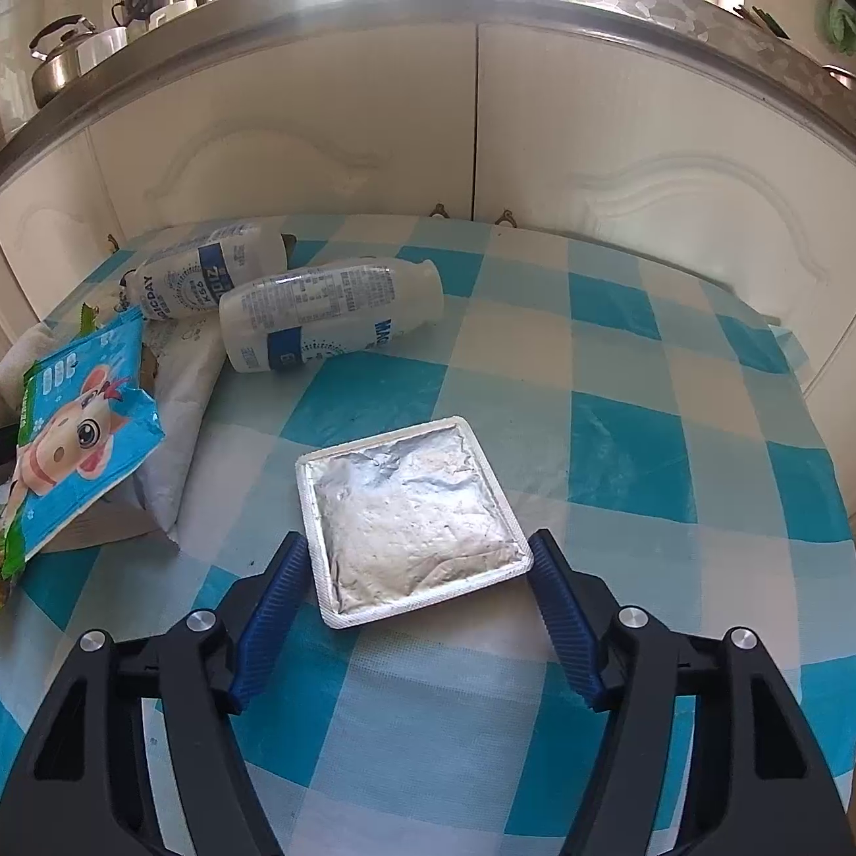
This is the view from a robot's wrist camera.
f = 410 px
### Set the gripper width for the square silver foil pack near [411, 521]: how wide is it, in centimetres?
I'd estimate 6.3 cm.

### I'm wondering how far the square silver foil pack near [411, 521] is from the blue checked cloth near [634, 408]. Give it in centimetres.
roughly 11.3 cm

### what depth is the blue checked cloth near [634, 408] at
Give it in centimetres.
Roughly 16.3 cm.

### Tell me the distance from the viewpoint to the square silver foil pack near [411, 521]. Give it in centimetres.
Roughly 12.1 cm.

